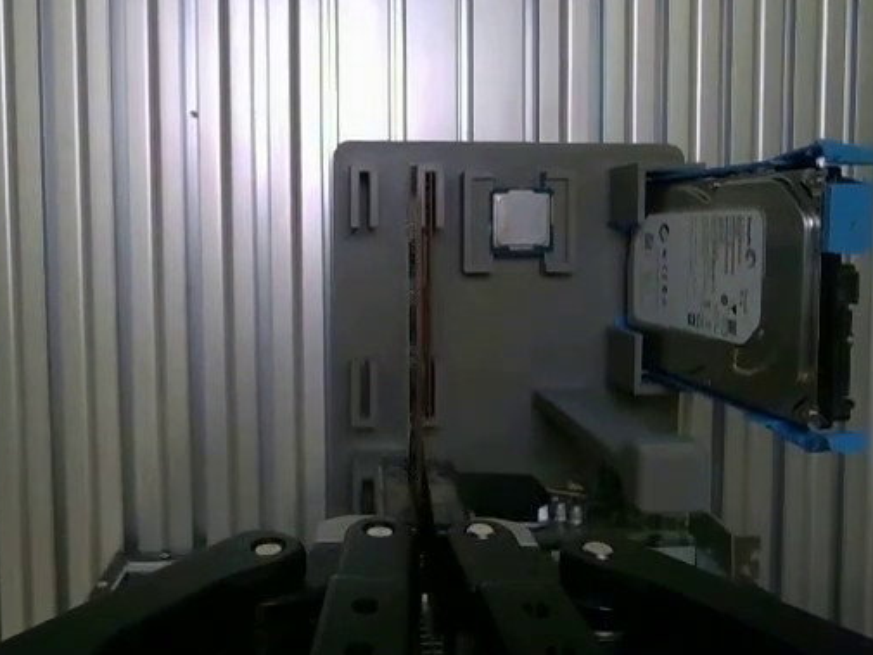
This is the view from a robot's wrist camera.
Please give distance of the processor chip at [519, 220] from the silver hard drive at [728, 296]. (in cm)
approx. 11.6 centimeters

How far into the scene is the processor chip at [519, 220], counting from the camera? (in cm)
approx. 37.9 centimeters

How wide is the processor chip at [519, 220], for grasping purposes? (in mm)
approx. 33 millimeters

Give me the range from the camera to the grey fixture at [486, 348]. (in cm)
approx. 39.3 centimeters

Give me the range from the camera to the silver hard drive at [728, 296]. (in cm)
approx. 29.9 centimeters

